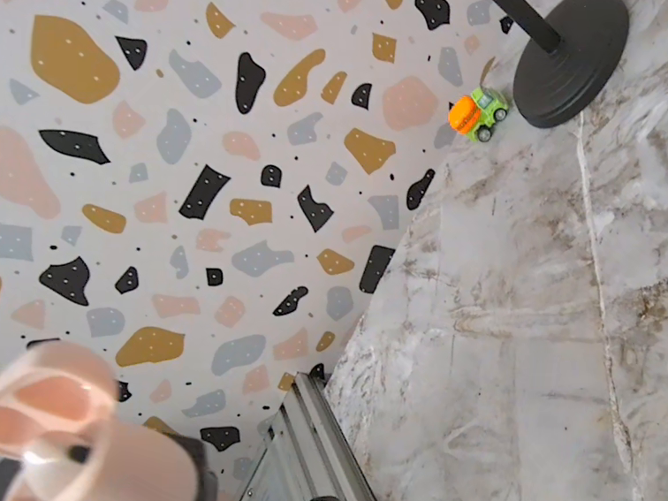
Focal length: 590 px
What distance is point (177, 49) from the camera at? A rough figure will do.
About 24 inches

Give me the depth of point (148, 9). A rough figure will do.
About 24 inches

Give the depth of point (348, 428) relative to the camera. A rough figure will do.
About 23 inches

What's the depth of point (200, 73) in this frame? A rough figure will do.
About 25 inches

